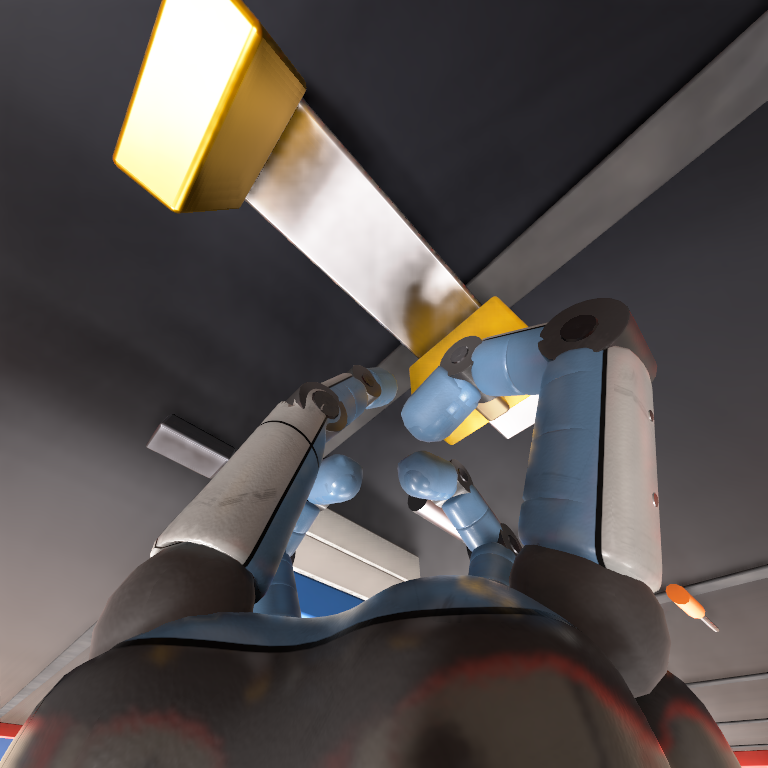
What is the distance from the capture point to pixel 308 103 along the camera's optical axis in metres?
0.104

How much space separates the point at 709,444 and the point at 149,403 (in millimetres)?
374

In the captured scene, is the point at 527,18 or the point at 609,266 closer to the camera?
the point at 527,18

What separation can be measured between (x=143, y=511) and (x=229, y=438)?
0.142 metres

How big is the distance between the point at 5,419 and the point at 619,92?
0.382 meters

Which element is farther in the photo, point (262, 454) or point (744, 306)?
point (744, 306)

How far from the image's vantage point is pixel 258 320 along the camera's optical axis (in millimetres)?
152

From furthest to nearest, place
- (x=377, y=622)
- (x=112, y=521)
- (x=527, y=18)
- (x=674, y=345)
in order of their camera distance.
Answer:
1. (x=112, y=521)
2. (x=674, y=345)
3. (x=527, y=18)
4. (x=377, y=622)

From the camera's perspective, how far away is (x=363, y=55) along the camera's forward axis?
97mm

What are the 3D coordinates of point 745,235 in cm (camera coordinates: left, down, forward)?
(-15.7, -6.5, 12.4)

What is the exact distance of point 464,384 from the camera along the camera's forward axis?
87mm

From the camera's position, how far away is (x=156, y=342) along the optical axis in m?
0.161

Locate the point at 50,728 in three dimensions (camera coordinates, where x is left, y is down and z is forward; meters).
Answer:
(0.030, 0.031, 0.025)

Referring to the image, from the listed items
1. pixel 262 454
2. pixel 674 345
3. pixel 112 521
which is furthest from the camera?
pixel 112 521

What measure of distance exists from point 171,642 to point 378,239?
0.125 meters

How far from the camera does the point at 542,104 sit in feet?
0.338

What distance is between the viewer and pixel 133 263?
137mm

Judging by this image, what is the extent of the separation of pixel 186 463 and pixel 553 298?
250 mm

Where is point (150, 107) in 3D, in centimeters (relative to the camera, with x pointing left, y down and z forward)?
(5.5, -6.5, 6.7)

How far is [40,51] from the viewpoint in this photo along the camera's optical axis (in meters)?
0.099

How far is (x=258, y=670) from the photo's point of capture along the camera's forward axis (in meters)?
0.031

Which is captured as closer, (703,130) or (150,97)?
(150,97)

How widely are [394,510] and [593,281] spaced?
21.1cm
